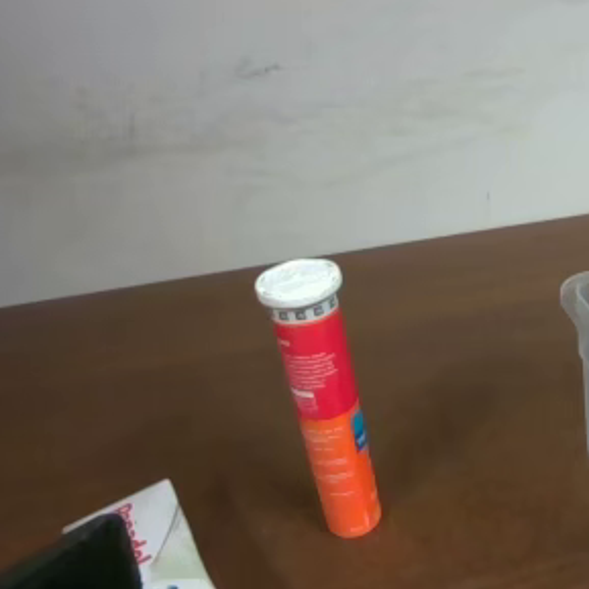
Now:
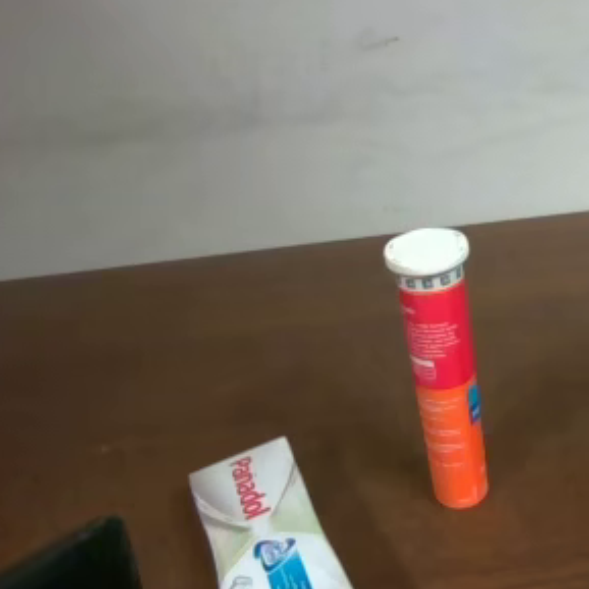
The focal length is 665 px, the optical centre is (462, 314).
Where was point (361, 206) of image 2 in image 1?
[251, 236]
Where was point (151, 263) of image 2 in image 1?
[24, 305]
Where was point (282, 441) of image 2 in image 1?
[164, 484]
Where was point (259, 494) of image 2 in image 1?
[140, 542]
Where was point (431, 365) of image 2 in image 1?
[311, 396]
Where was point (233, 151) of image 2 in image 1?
[109, 184]
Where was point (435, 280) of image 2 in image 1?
[308, 311]
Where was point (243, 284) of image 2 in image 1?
[126, 321]
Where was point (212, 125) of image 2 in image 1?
[85, 157]
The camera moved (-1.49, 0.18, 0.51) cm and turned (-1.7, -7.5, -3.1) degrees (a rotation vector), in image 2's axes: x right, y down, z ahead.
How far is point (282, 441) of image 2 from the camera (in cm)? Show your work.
Match in image 1: (164, 484)
Lens distortion: small
Corrected for the turn = (164, 484) rotated by (1.7, 7.5, 3.1) degrees = (257, 442)
Disparity in x = 257 − 282 = -25 px
Pixels from centre = 257 − 462 = -205 px
Depth = (focal length × move right − pixels from centre × move ahead) ÷ disparity = (665 × (-1.49) − (-205) × 0.51) ÷ (-25) = (-990.85 − (-104.55)) ÷ (-25) = -886.3 ÷ (-25) = 35.5 cm
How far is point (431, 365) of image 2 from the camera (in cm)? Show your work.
Match in image 1: (311, 396)
Lens distortion: small
Corrected for the turn = (311, 396) rotated by (1.7, 7.5, 3.1) degrees = (397, 369)
Disparity in x = 397 − 431 = -34 px
Pixels from centre = 397 − 462 = -65 px
Depth = (focal length × move right − pixels from centre × move ahead) ÷ disparity = (665 × (-1.49) − (-65) × 0.51) ÷ (-34) = (-990.85 − (-33.15)) ÷ (-34) = -957.7 ÷ (-34) = 28.2 cm
